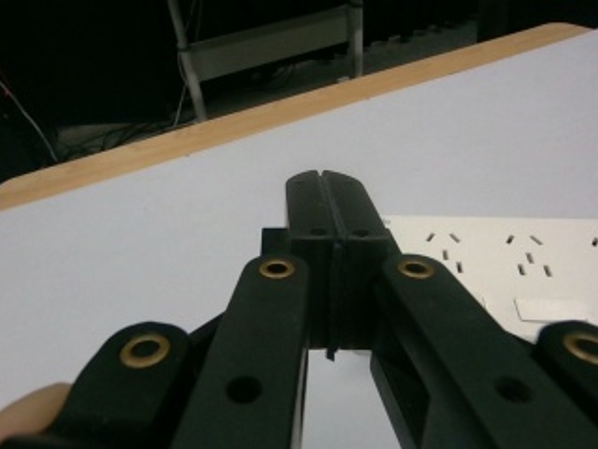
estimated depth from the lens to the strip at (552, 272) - 22 cm
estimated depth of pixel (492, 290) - 21 cm
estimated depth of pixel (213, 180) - 37 cm
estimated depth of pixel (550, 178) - 32 cm
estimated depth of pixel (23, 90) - 181 cm
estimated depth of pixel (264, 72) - 239 cm
